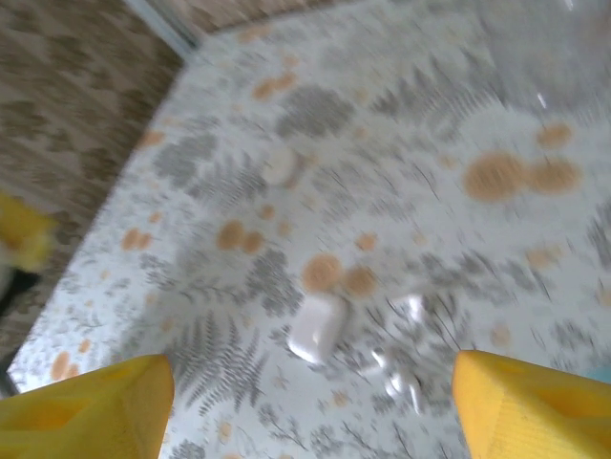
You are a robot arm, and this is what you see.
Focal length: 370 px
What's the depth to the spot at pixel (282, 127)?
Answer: around 49.0 centimetres
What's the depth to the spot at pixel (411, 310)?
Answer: around 28.8 centimetres
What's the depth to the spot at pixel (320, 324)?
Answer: around 31.1 centimetres
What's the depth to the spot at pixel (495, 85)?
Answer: around 34.5 centimetres
